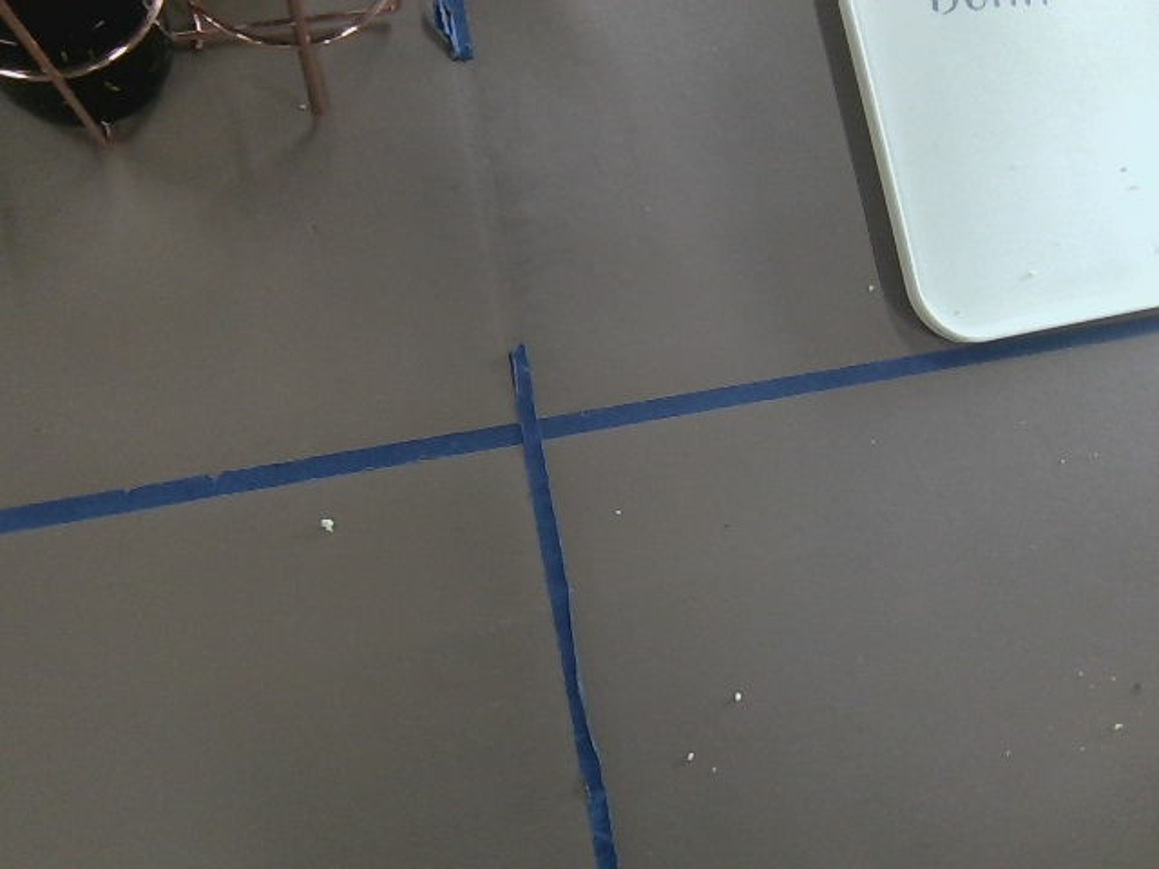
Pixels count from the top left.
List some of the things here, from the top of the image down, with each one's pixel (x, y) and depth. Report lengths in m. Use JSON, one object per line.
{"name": "black cup", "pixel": [71, 33], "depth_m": 0.293}
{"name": "white plastic tray", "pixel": [1016, 142], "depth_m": 0.458}
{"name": "blue tape", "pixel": [728, 397], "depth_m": 0.405}
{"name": "blue tape", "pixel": [66, 511], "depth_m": 0.334}

